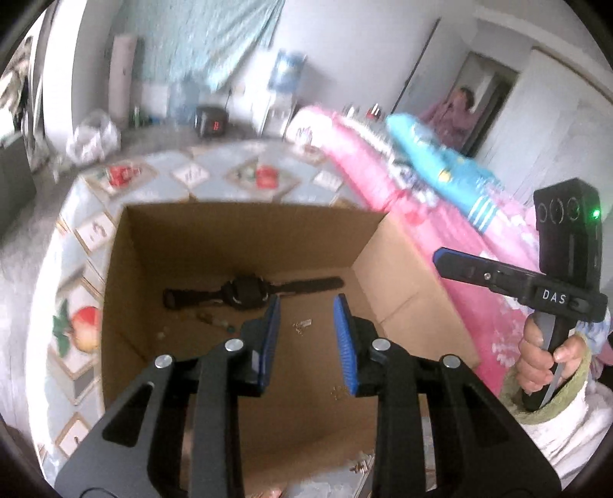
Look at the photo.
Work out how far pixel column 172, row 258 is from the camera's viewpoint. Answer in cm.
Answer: approximately 21.2 cm
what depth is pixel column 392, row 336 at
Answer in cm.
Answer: approximately 27.6 cm
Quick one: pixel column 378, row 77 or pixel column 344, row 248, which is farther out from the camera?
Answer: pixel column 378, row 77
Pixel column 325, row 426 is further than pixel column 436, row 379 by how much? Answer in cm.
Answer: approximately 12.7 cm
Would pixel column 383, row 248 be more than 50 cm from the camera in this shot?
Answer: no
